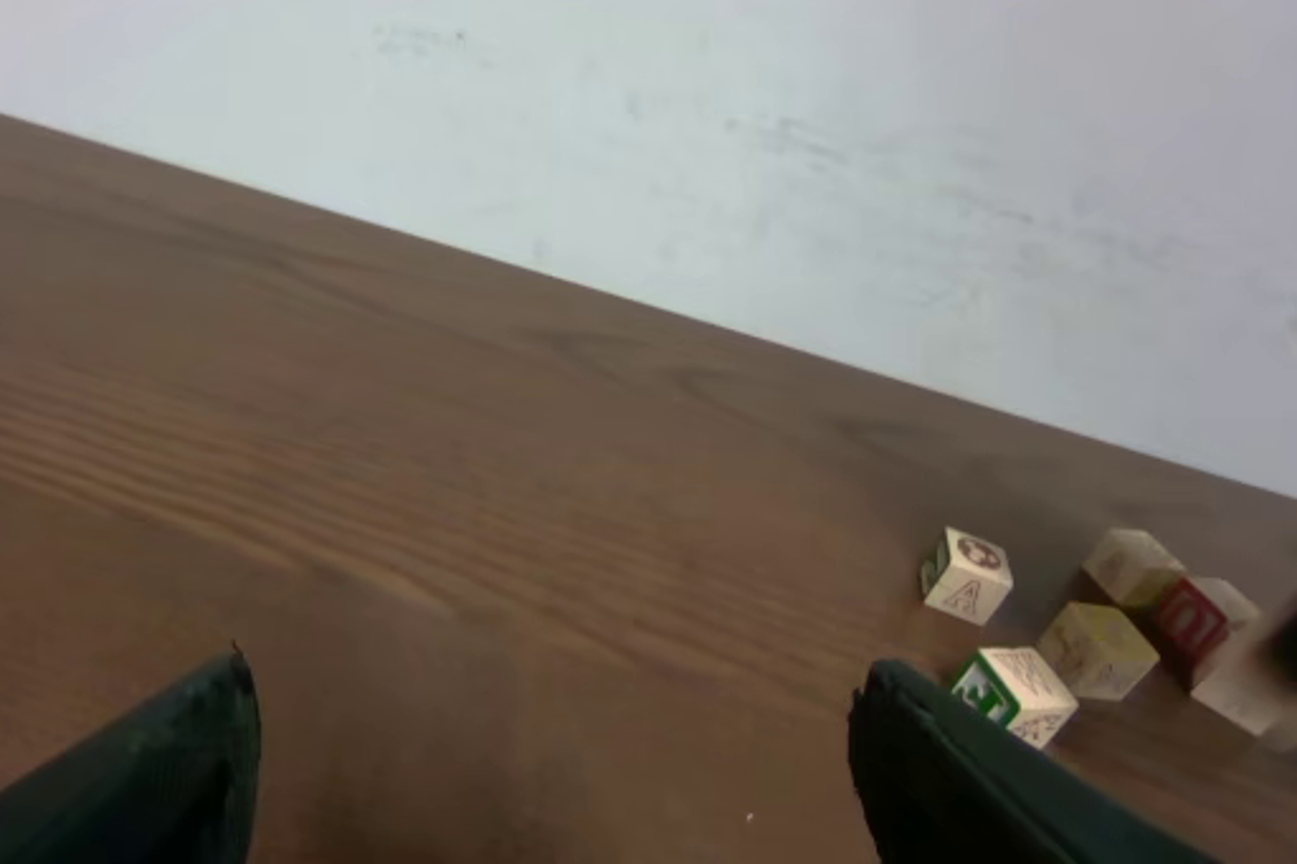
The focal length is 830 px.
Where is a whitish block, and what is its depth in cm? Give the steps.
Pixel: (966, 576)
Endpoints: (952, 612), (980, 541)
Size in the image = sqrt((980 - 952)^2 + (612 - 541)^2) = 76 px
Actual size: about 3.6 cm
Depth = focal length * actual size / size in the image = 830 * 3.6 / 76 = 39.3 cm
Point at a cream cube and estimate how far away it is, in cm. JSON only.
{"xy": [1100, 657], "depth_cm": 35.8}
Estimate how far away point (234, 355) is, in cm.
42.4
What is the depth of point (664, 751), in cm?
29.2
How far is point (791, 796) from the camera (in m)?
0.289
